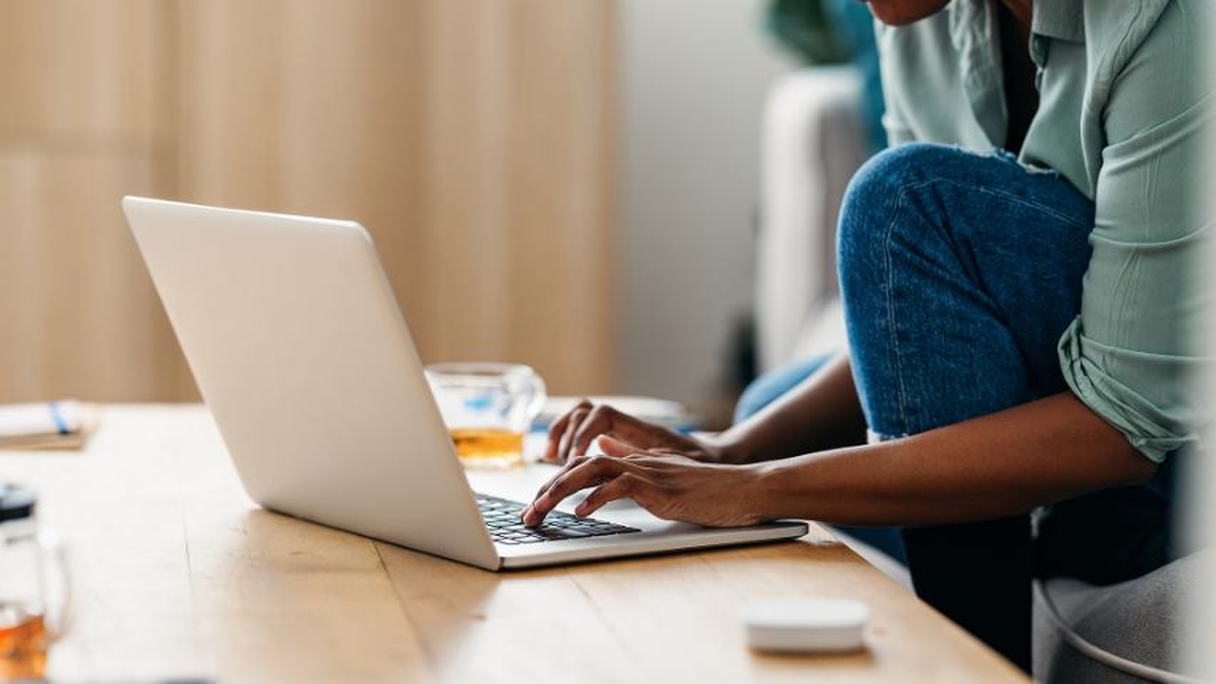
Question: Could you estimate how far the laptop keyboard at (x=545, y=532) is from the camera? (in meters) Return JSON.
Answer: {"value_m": 1.282}

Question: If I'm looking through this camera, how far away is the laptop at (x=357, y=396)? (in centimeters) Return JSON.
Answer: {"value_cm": 124.7}

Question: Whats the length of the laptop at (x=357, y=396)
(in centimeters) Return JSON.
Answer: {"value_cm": 38.9}

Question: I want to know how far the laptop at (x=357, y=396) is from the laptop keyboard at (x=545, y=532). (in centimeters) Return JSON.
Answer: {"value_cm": 12.6}

